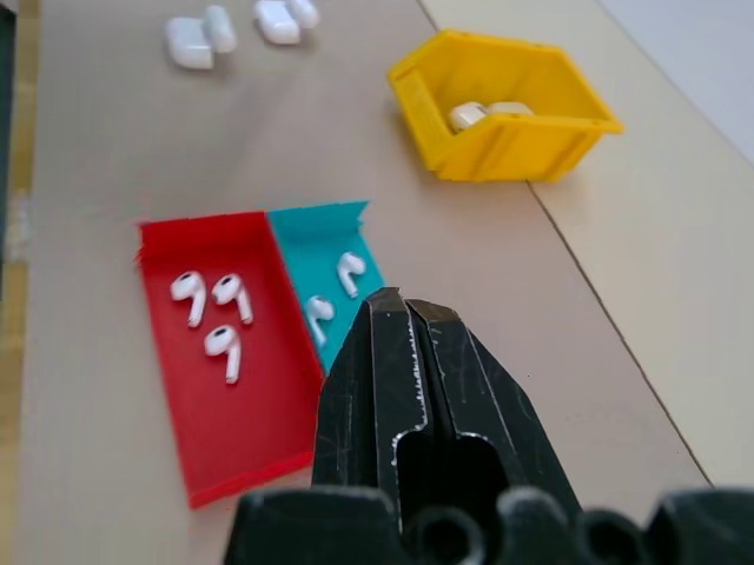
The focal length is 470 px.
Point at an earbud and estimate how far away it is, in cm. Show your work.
Location: (190, 285)
Edge pixels: (180, 277), (202, 312)
Span in pixels = √((202 − 180)² + (312 − 277)²) = 41 px
Real span ≈ 2.4 cm
Depth = focal length × real span ÷ span in pixels = 470 × 2.4 ÷ 41 = 27.5 cm
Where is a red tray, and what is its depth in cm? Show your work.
Location: (244, 434)
Edge pixels: (208, 216), (265, 481)
Span in pixels = √((265 − 208)² + (481 − 216)²) = 271 px
Real span ≈ 14.8 cm
Depth = focal length × real span ÷ span in pixels = 470 × 14.8 ÷ 271 = 25.7 cm
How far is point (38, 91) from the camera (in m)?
0.33
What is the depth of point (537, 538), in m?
0.05
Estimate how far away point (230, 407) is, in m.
0.24
